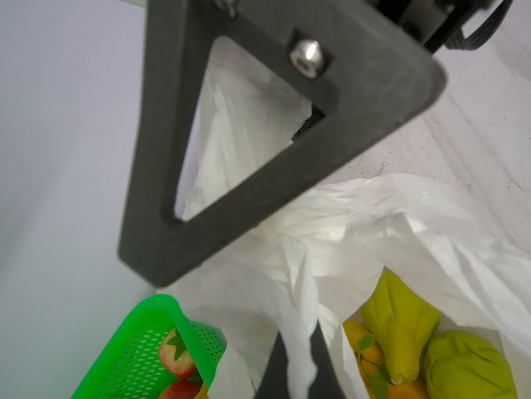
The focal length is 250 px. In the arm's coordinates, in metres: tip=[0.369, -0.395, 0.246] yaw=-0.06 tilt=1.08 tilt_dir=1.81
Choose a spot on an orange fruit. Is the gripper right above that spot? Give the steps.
Orange fruit: pixel (373, 351)
Where the gripper would land: (386, 330)
Gap right in the image: about -0.017 m
Gap up in the image: about -0.015 m
Image right, in the arm's axes = (cos(yaw), sin(yaw)) = (cos(-0.06), sin(-0.06)) = (0.998, -0.060)
Image up, in the arm's axes = (-sin(yaw), cos(yaw)) = (0.060, 0.998)
Move = gap right * image right + gap up * image up = -0.017 * (0.998, -0.060) + (-0.015) * (0.060, 0.998) = (-0.018, -0.014) m
Goal = tip + move = (0.369, -0.395) + (-0.018, -0.014) = (0.351, -0.409) m
Length of the move = sqrt((-0.018)^2 + (-0.014)^2) = 0.023 m
Lined up (within 0.02 m)? 0.023 >= 0.02, so no
